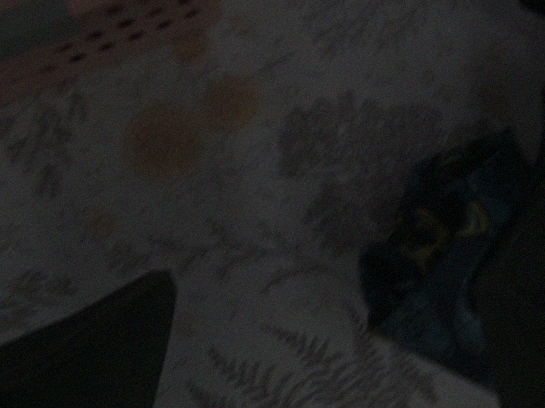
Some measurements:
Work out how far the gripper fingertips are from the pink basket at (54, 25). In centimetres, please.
About 14.4 centimetres
